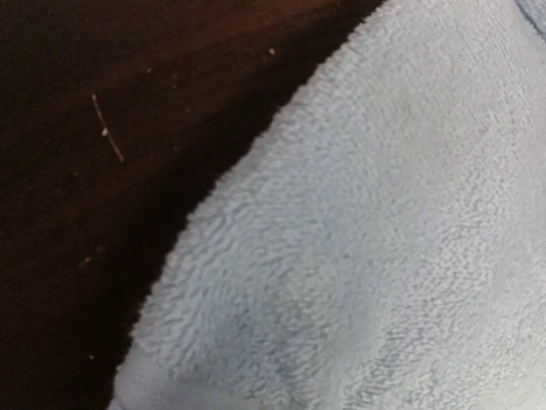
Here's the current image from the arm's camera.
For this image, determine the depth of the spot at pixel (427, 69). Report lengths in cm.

Maybe 9.1 cm.

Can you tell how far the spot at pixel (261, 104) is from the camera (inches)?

About 3.8 in from the camera.

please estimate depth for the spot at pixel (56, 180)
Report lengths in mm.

The spot at pixel (56, 180) sits about 82 mm away.

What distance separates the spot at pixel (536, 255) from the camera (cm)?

10.3 cm or so.

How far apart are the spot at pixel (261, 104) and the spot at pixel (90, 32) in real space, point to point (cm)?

Looks like 4.8 cm.

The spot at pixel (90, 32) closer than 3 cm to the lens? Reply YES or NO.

NO

